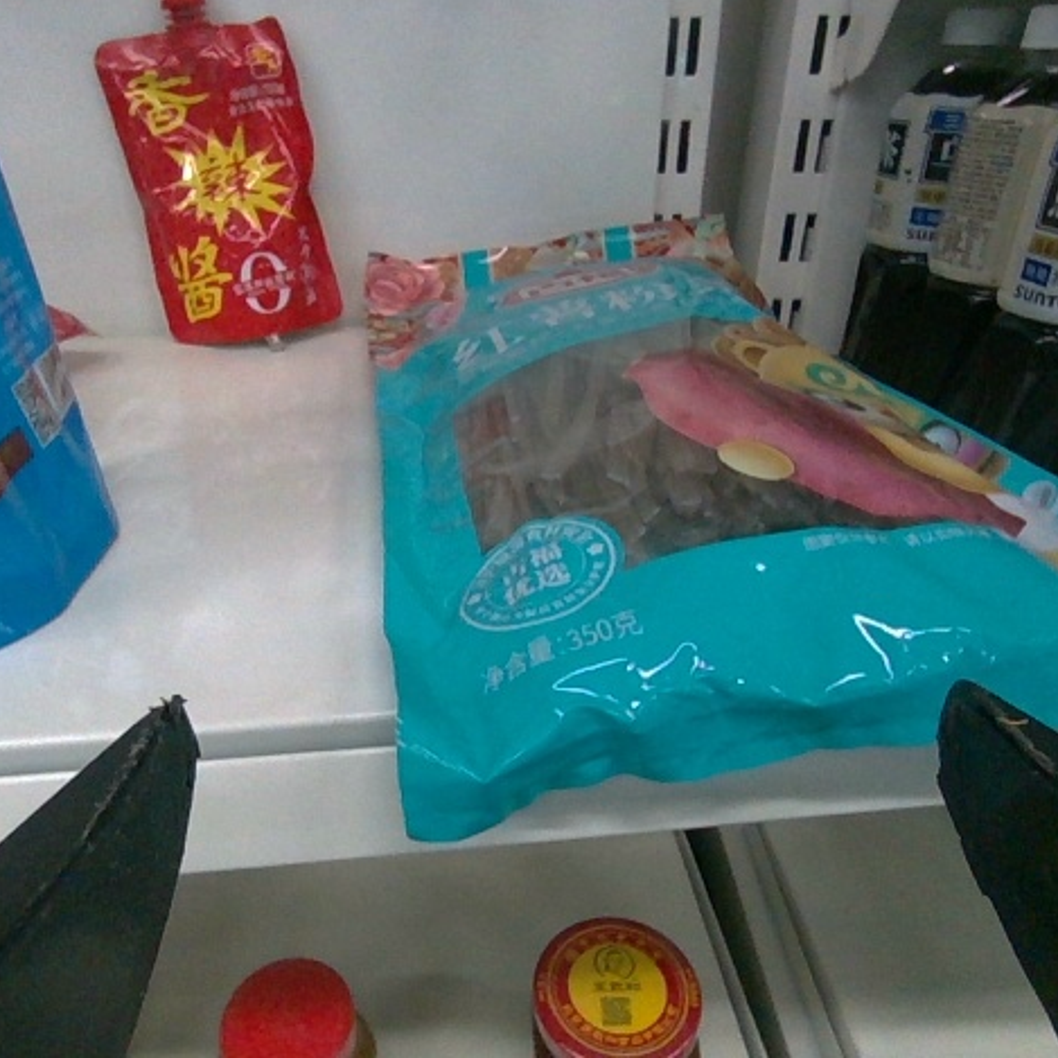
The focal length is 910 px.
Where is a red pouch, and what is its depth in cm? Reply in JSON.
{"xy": [204, 100], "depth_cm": 44.0}
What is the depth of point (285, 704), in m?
0.228
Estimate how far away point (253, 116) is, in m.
0.446
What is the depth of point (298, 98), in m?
0.446
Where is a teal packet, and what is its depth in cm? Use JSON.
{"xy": [691, 556], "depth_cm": 22.0}
